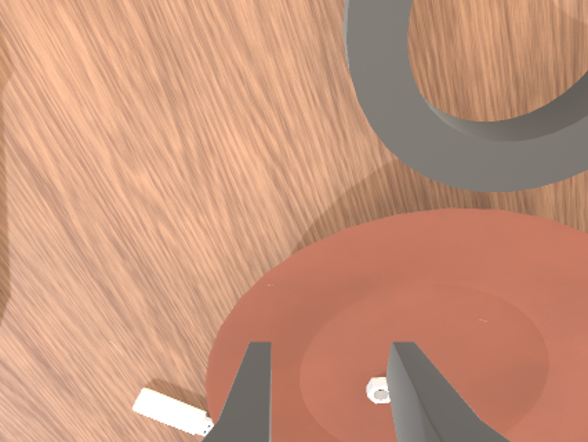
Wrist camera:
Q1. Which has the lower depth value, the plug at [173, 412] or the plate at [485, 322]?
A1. the plate

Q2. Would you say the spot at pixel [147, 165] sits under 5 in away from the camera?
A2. no

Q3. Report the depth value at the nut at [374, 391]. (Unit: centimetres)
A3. 25.3 cm

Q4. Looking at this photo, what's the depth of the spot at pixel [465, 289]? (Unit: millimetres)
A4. 228 mm

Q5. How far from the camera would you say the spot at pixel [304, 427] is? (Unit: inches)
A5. 10.8 in

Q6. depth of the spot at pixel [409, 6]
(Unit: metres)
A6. 0.156 m

